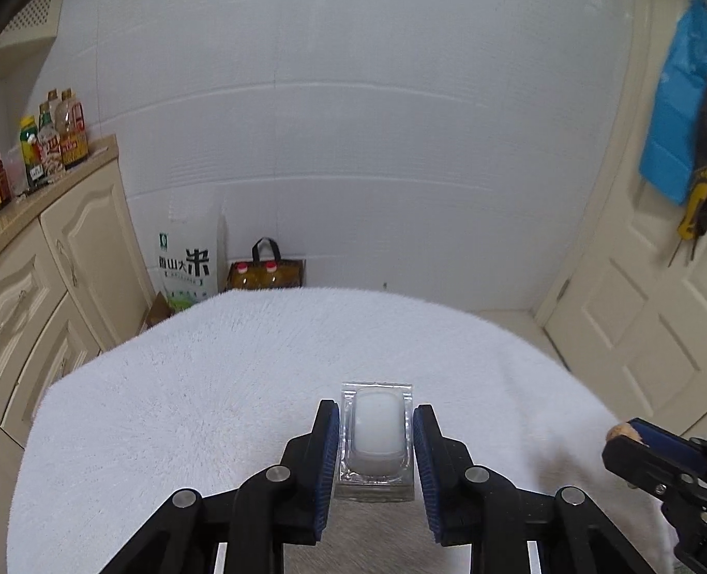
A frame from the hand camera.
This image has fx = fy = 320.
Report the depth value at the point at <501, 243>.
around 72.8 cm
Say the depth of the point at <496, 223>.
around 70.5 cm
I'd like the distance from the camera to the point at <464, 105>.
around 58.2 cm
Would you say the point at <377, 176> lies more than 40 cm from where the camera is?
yes
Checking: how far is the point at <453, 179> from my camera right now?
around 67.1 cm
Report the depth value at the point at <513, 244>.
around 72.1 cm
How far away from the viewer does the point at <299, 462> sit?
around 7.7 cm
